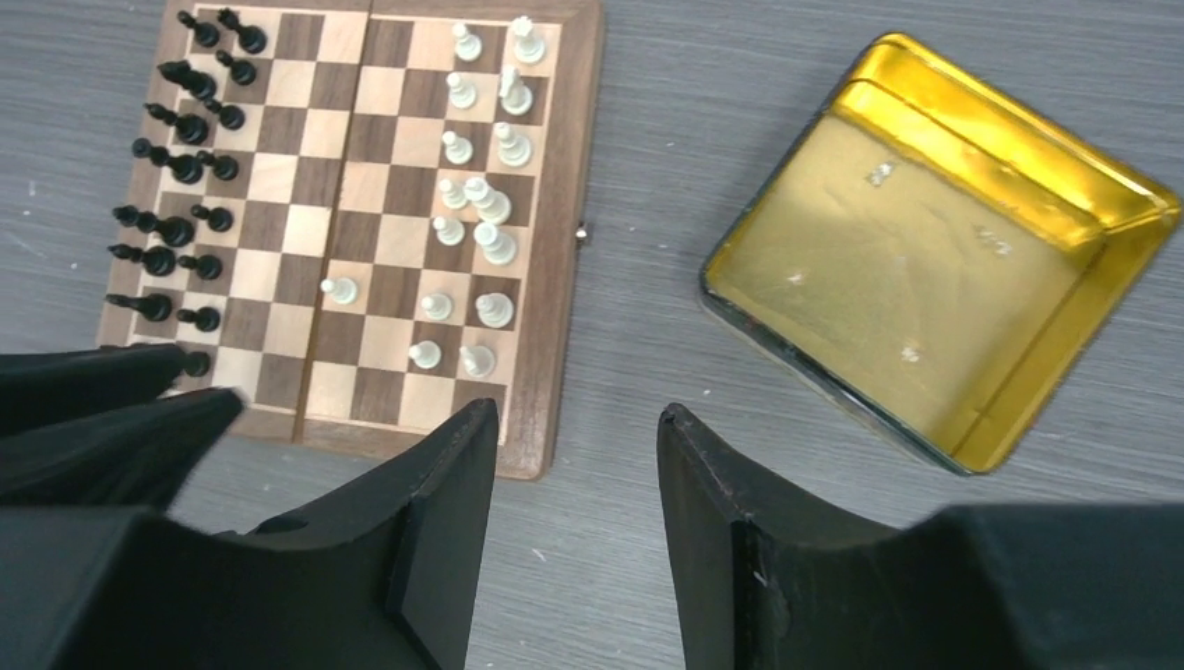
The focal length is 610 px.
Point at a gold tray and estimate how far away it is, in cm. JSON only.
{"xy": [938, 244], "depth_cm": 34.4}
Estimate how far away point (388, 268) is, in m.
0.35
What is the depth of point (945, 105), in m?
0.33
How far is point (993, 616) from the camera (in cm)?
3.2
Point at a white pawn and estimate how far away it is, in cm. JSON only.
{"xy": [499, 247], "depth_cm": 33.9}
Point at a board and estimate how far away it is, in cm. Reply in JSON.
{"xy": [331, 198], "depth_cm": 36.3}
